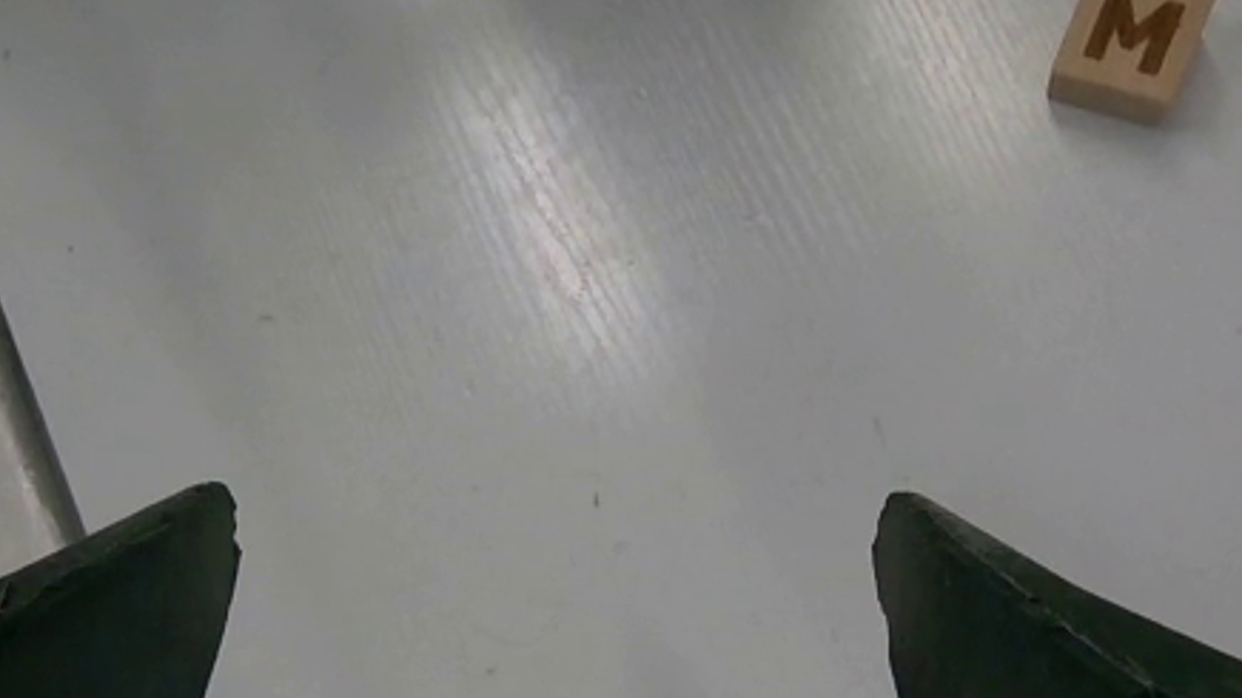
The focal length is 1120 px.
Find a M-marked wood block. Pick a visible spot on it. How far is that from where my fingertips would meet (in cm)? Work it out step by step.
Where the fingertips would meet: pixel (553, 515), depth: about 14.9 cm
M-marked wood block: pixel (1135, 27), depth: about 27.4 cm
Ahead = object depth - fingertip depth = 27.4 - 14.9 = 12.5 cm
Right of the fingertips: about 13.9 cm
Down from the fingertips: about -10.4 cm
Total distance = sqrt(ahead^2 + right^2 + down^2) = sqrt(12.5^2 + 13.9^2 + (-10.4)^2) = 21.4 cm
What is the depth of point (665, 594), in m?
0.34
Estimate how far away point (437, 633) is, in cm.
37.2
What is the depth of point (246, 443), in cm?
39.8
